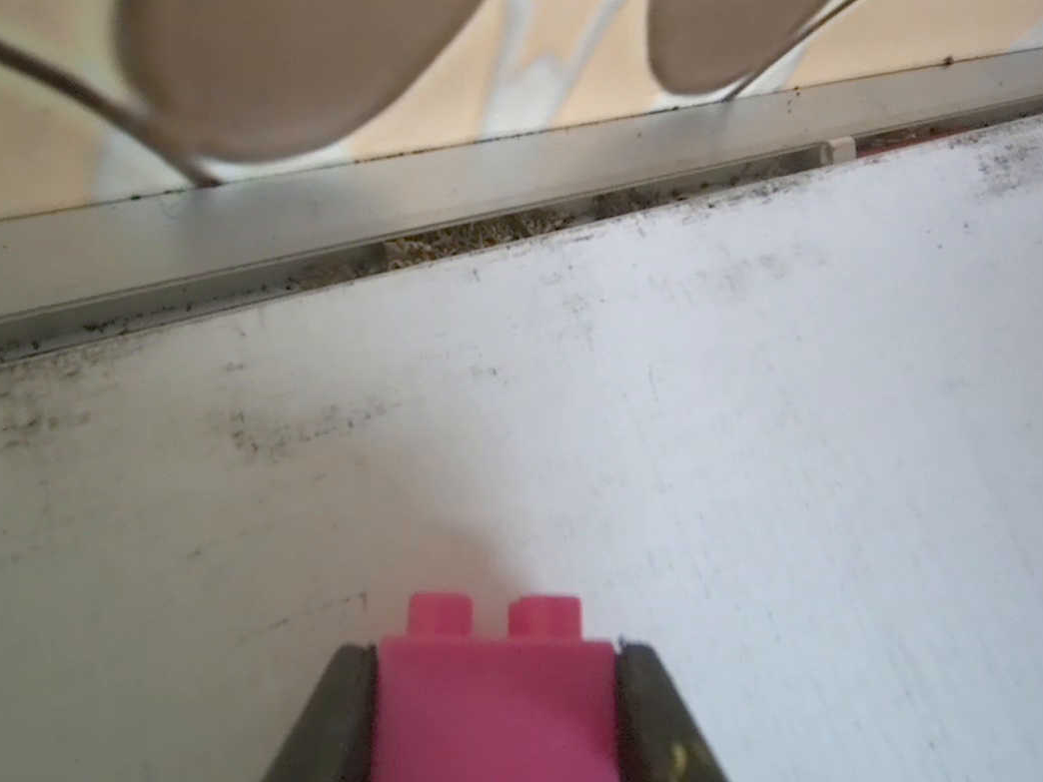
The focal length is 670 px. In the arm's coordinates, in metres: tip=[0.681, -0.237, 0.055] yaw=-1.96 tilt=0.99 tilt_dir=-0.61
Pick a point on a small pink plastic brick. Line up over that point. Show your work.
Small pink plastic brick: pixel (495, 738)
Going straight down, the gripper lands at: (495, 680)
Offset right in the picture ≈ -0.003 m
Offset up in the picture ≈ -0.007 m
Picture right, in the arm's axes = (cos(yaw), sin(yaw)) = (cos(-1.96), sin(-1.96)) = (-0.379, -0.925)
Picture up, in the arm's axes = (-sin(yaw), cos(yaw)) = (0.925, -0.379)
Move = offset right × picture right + offset up × picture up = -0.003 × (-0.379, -0.925) + (-0.007) × (0.925, -0.379) = (-0.005, 0.005) m
New position = tip + move = (0.681, -0.237) + (-0.005, 0.005) = (0.676, -0.232) m
Distance to move = √((-0.005)² + 0.005²) = 0.007 m
Already lined up (within 0.02 m)? 0.007 < 0.02, so yes
